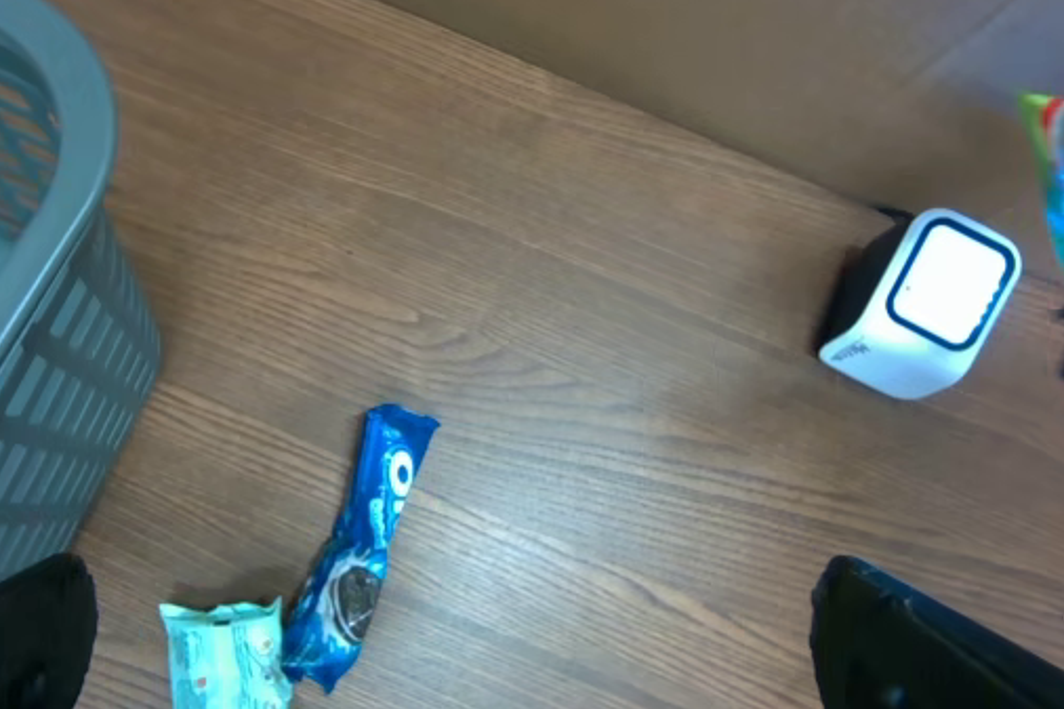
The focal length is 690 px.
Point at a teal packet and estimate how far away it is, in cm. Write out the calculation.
Position in the image: (223, 642)
Edges: (171, 668), (278, 665)
Size in pixels = √((278 − 171)² + (668 − 665)²) = 107 px
Actual size ≈ 6.6 cm
Depth = focal length × actual size / size in pixels = 690 × 6.6 / 107 = 42.6 cm
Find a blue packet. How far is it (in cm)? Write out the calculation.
Position in the image: (331, 615)
Edges: (309, 675), (408, 411)
Size in pixels = √((408 − 309)² + (675 − 411)²) = 282 px
Actual size ≈ 17.8 cm
Depth = focal length × actual size / size in pixels = 690 × 17.8 / 282 = 43.6 cm
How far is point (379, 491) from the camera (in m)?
0.452
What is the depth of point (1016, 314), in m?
0.595
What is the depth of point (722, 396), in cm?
53.6
